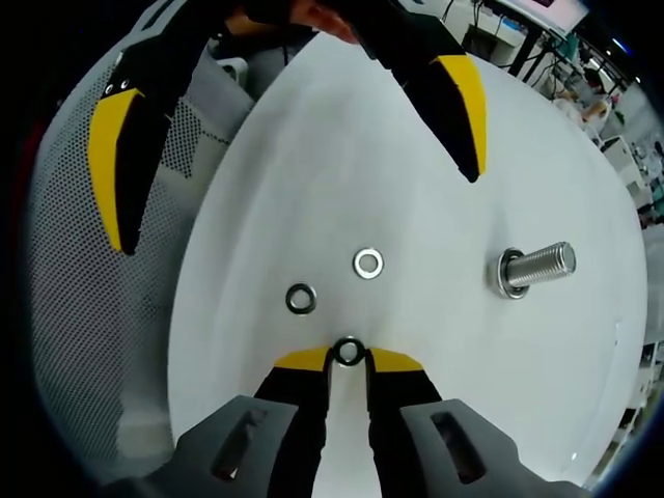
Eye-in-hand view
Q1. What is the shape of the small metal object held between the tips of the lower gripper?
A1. A ring

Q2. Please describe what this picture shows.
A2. Black-and-yellow gripper fingers are positioned over a white table, with one pair holding a small metal part while similar parts and a threaded metal piece rest on the surface.

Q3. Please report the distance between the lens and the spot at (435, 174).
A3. 14.8 cm

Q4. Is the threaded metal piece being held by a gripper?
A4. No, it is not.

